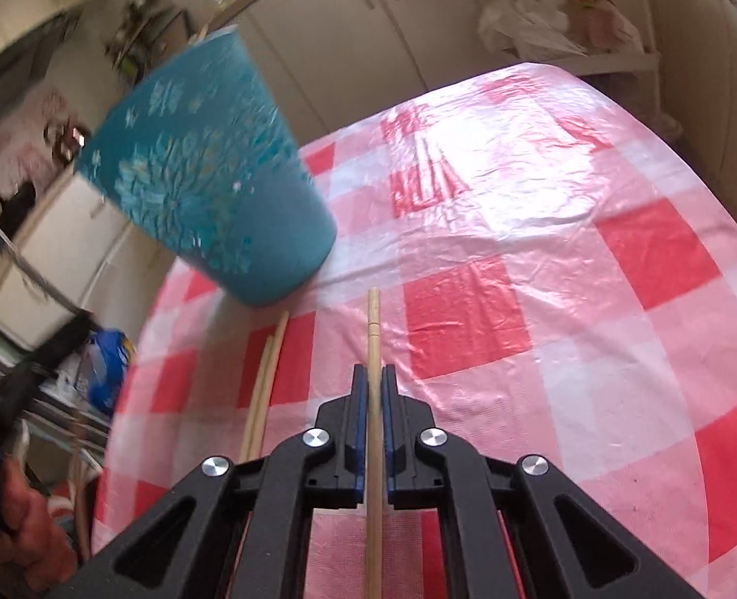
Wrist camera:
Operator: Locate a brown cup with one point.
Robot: No brown cup in view, so I can't say.
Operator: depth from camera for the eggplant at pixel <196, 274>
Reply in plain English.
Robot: The camera can't see the eggplant from here.
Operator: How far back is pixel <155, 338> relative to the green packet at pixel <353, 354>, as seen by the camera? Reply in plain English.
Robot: I'd need a view that shows the green packet, and this one doesn't.
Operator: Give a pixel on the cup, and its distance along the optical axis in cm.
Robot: <205, 171>, 13.7 cm
